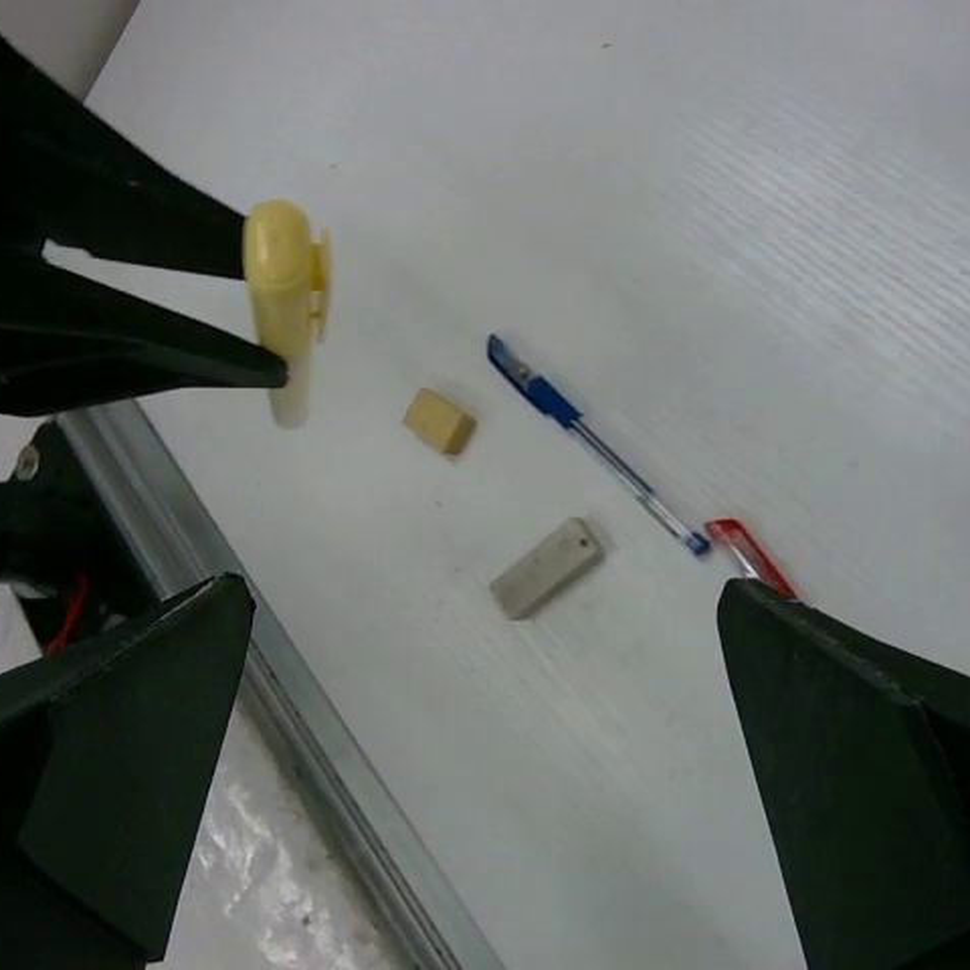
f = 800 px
To avoid the blue-capped pen seen at (542, 395), the gripper should sidestep left.
In this image, the closer of the beige eraser seen at (435, 419) and the long white eraser seen at (570, 550) to the gripper's fingertips is the long white eraser.
Sliding the long white eraser seen at (570, 550) over to the blue-capped pen seen at (542, 395) would move it in the image in this vertical direction: up.
